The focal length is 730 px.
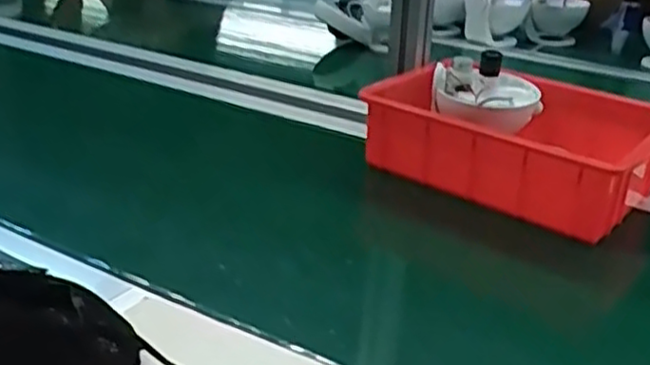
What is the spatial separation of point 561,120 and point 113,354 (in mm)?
558

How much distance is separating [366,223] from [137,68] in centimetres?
46.8

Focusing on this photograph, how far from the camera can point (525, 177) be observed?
67.5 centimetres

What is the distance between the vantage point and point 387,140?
0.762 meters

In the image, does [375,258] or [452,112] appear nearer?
[452,112]

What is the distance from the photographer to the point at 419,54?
84.7cm

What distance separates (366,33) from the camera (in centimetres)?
122.9

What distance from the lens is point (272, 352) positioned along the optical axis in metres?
0.493

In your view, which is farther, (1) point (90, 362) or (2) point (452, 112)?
(2) point (452, 112)

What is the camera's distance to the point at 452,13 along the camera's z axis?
1318mm

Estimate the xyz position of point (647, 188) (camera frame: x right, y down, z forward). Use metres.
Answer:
(0.329, 0.006, 0.740)

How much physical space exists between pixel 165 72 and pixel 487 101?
2.157 feet

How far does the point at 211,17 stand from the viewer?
1.943 m

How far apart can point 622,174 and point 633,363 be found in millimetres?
302

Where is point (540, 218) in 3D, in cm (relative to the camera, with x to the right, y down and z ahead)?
(20.1, 3.3, 67.9)

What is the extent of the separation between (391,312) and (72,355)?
59.9 cm

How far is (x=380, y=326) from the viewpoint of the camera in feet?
3.287

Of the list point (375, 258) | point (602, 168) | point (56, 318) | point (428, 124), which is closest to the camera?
point (56, 318)

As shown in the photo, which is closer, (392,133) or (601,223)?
(601,223)

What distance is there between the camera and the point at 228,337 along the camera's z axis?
20.26 inches

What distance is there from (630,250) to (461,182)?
0.215 m

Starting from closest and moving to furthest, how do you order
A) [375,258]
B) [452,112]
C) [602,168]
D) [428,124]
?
[602,168]
[428,124]
[452,112]
[375,258]

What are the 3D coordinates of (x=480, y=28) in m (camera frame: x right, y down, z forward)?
(0.266, -0.262, 1.258)
